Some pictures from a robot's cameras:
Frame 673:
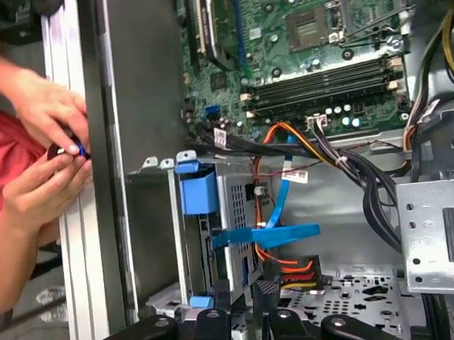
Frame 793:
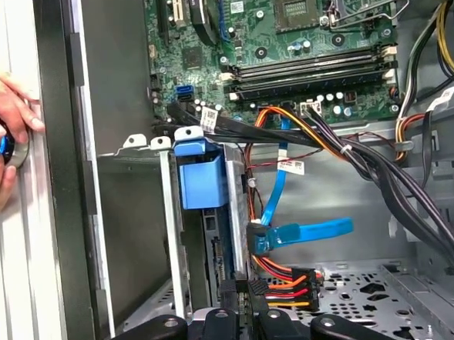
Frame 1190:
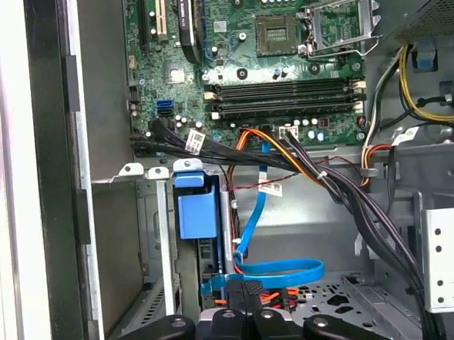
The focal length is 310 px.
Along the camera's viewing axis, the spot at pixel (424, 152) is 8.8 inches out.
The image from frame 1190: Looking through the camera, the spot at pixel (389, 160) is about 10.1 inches away.
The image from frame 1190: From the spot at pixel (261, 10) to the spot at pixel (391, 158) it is 7.8 inches.
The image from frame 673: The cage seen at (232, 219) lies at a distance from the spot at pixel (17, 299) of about 22.5 inches.
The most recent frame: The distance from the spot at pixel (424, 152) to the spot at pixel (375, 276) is 6.3 inches.
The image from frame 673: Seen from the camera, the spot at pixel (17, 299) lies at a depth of 22.8 inches.
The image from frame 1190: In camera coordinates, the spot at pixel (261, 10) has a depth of 12.7 inches.
